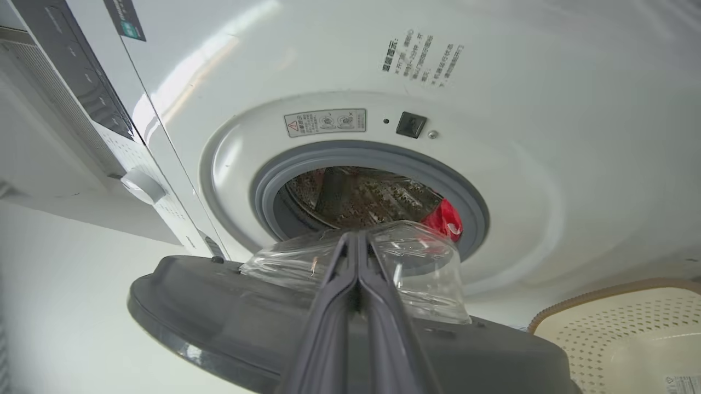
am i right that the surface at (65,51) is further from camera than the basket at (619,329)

nope

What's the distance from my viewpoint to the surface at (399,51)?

177 millimetres

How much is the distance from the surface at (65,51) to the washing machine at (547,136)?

416 millimetres

